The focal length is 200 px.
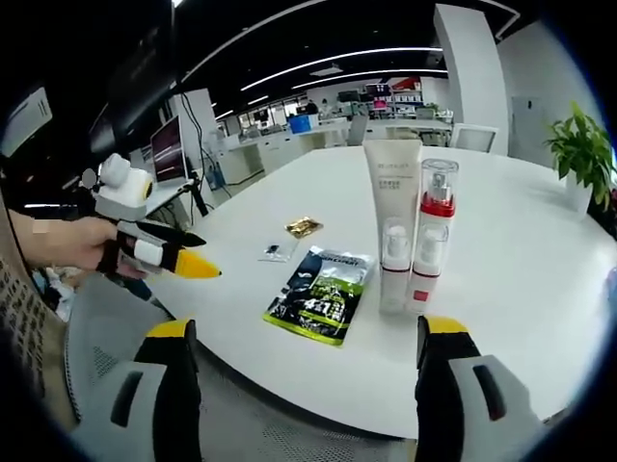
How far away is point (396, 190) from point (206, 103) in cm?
492.8

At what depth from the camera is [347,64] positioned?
3.834 metres

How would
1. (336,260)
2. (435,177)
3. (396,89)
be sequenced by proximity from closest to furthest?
(435,177), (336,260), (396,89)

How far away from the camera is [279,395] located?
0.158 meters

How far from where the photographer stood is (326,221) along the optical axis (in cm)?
43.4

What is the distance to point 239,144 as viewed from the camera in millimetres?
3173

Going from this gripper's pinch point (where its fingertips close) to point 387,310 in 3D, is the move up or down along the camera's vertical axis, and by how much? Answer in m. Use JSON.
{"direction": "down", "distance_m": 0.037}

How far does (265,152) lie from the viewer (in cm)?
293.6

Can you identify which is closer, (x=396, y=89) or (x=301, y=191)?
(x=301, y=191)

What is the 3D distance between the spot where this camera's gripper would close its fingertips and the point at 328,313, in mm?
121

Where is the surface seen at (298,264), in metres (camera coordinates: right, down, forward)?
(-0.013, 0.056, 0.338)

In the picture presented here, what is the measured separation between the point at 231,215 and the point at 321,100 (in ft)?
18.727

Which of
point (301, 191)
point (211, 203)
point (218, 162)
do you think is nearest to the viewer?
point (301, 191)

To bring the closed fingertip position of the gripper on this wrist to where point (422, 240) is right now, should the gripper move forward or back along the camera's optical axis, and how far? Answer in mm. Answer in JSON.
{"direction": "forward", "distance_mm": 27}

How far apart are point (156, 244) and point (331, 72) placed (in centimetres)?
599.5

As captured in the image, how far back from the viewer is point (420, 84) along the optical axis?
3649 mm

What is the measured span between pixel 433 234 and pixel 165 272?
0.520 m

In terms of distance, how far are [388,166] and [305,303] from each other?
195 millimetres

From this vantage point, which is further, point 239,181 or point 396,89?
point 396,89

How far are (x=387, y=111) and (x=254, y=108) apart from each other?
3590mm

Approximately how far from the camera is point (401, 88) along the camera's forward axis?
3999 millimetres

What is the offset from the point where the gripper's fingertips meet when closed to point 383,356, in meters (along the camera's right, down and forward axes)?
(0.070, 0.077, 0.045)

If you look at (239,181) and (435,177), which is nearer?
(435,177)

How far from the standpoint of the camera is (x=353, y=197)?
508 mm

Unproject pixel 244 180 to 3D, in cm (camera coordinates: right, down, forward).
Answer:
(-117.6, -95.8, 365.5)

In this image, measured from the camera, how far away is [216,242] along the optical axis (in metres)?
0.468

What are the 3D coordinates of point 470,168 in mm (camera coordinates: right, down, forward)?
(604, -228, 538)
